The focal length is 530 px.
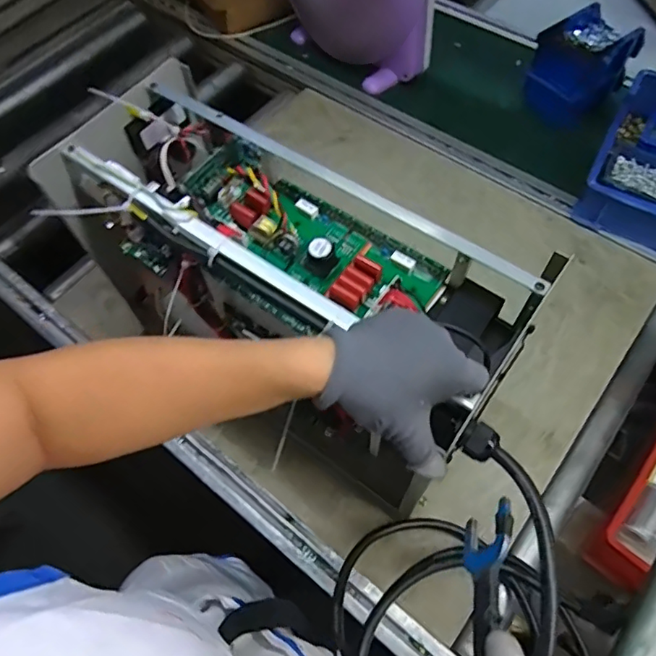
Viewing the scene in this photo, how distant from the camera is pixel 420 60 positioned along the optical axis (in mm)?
956

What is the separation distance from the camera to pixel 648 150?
823 mm

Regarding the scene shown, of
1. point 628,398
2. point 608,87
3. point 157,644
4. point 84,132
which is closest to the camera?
point 157,644

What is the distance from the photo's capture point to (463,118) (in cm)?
95.2

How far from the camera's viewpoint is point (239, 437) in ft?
2.241

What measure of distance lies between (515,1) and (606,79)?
362 millimetres

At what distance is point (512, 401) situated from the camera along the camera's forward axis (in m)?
0.696

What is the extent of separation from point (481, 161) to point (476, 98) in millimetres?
126

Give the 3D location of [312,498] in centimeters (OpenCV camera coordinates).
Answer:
(-1.9, 21.0, 65.7)

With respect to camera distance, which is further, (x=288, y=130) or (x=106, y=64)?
(x=106, y=64)

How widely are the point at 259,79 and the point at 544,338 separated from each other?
73.0 centimetres

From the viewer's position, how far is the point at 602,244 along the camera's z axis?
31.20 inches

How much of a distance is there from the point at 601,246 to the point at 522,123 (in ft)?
0.948

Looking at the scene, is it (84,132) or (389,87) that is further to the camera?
(389,87)

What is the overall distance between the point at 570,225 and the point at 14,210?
0.969 metres

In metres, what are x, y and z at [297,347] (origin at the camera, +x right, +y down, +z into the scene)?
(-0.020, 0.012, 0.340)

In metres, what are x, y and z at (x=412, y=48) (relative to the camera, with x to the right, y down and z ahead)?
(0.152, -0.504, 0.945)

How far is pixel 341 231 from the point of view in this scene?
1.666 feet

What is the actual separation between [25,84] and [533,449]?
1.156m

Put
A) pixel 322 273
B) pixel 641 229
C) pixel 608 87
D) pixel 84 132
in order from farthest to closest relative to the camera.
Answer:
pixel 608 87
pixel 641 229
pixel 84 132
pixel 322 273

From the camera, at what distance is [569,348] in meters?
0.733

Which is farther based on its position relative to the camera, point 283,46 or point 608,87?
point 283,46

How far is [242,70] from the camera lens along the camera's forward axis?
106.0 cm
